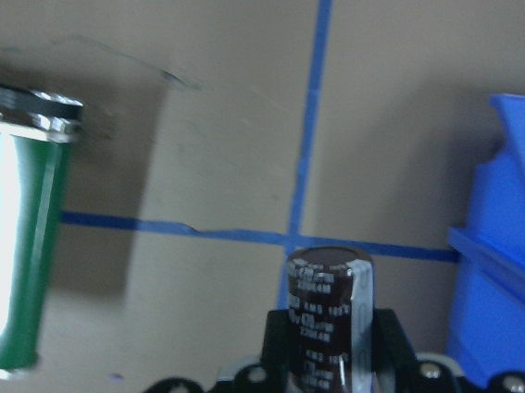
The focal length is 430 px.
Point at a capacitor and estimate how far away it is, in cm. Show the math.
Pixel: (330, 278)
Opposite edges: (289, 322), (371, 322)
Apparent span = 371 − 289 = 82 px
True span ≈ 2.7 cm
Depth = focal length × true span / apparent span = 430 × 2.7 / 82 = 14.2 cm
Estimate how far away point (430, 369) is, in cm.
11.2
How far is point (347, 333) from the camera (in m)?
0.14
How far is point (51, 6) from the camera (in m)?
0.30
